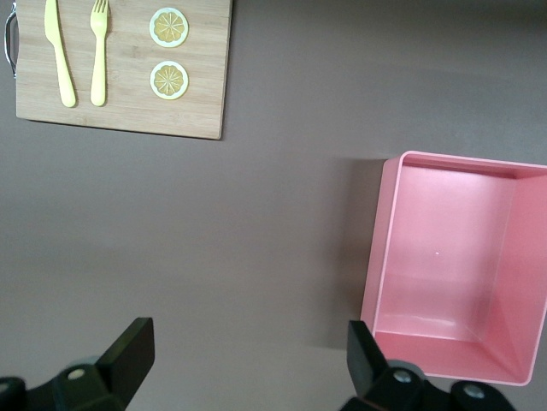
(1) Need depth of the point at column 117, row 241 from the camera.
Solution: 56.7 cm
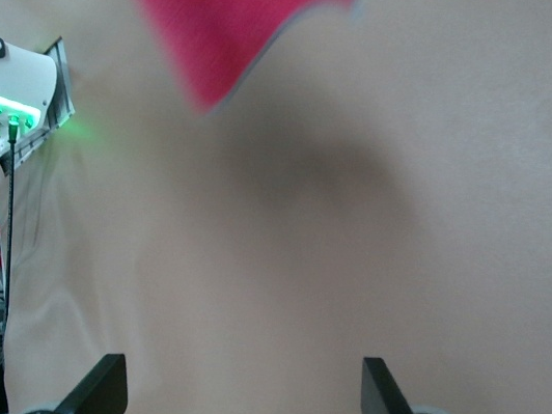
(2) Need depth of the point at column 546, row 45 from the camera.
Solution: 34.9 cm
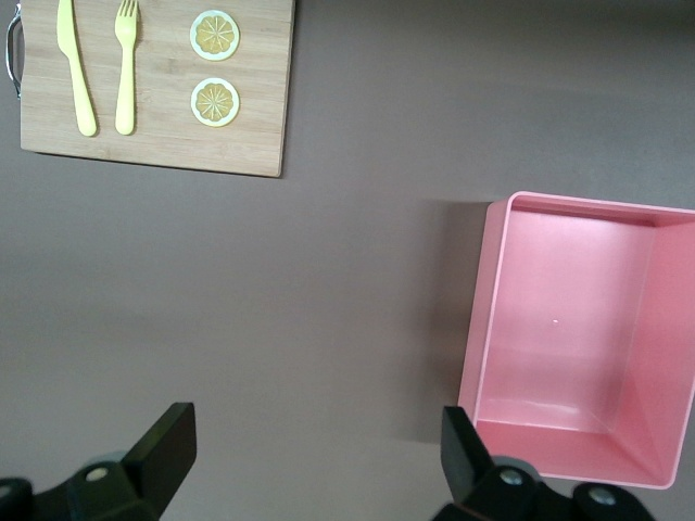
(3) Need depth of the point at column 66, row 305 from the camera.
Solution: 56.9 cm
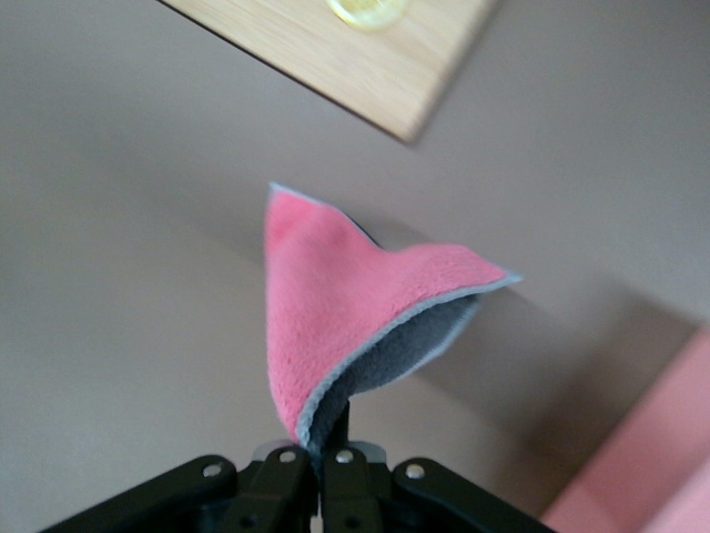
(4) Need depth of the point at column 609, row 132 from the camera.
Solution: 31.7 cm
